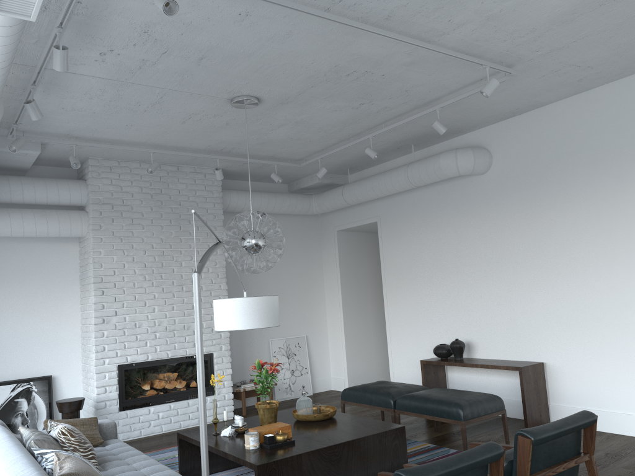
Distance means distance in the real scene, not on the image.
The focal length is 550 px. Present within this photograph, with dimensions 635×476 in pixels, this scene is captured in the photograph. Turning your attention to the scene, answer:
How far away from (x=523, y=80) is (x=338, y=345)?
4888mm

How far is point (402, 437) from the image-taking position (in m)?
4.22

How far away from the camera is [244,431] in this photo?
14.3ft

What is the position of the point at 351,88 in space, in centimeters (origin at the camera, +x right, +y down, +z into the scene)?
(30, -131, 481)

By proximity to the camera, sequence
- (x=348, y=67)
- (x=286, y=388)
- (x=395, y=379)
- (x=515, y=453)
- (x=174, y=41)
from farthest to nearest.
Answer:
1. (x=286, y=388)
2. (x=395, y=379)
3. (x=348, y=67)
4. (x=174, y=41)
5. (x=515, y=453)

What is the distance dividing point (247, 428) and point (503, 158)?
3891mm

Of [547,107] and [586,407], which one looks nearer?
[586,407]

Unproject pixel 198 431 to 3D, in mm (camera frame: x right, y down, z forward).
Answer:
(-981, 1602, 4545)

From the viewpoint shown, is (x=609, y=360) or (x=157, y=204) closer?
(x=609, y=360)

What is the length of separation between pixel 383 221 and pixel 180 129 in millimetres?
3196

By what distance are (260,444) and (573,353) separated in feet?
10.7

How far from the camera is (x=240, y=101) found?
191 inches

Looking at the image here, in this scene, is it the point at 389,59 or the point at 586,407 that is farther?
the point at 586,407

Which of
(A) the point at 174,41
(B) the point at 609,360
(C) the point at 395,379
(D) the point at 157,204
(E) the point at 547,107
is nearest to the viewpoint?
(A) the point at 174,41

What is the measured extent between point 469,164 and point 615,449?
309 centimetres

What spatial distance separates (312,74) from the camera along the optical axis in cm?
444

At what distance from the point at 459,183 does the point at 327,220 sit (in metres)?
2.65

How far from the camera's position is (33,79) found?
13.0 feet

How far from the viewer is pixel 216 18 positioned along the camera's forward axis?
11.4 feet

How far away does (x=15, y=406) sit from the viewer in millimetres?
5989

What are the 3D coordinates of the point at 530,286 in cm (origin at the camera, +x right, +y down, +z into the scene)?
(224, 50, 577)

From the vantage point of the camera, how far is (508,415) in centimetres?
597

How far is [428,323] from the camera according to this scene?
6.93 meters
